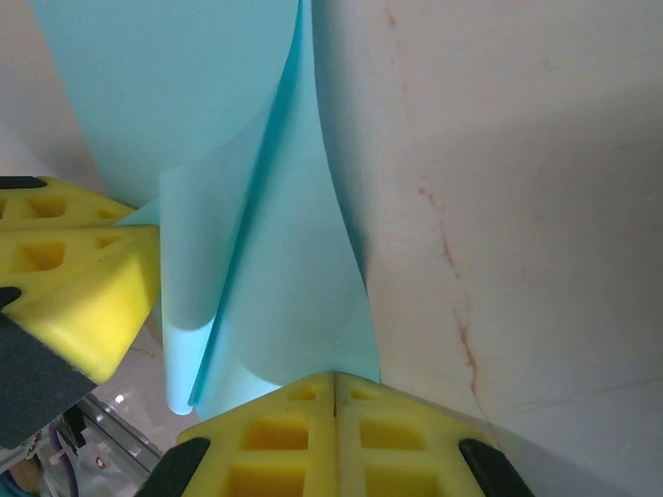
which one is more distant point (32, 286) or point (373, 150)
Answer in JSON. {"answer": "point (32, 286)"}
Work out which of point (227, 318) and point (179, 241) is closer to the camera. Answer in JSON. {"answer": "point (179, 241)"}
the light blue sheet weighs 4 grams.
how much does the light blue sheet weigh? it weighs 4 grams.
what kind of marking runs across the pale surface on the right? thin reddish-brown veins
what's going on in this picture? a light blue sheet is curled and folded over on a pale veined surface, with yellow gripper fingers around it.
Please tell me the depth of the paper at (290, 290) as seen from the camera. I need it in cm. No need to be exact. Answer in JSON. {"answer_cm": 9}
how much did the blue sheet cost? can't tell its price from the photo.
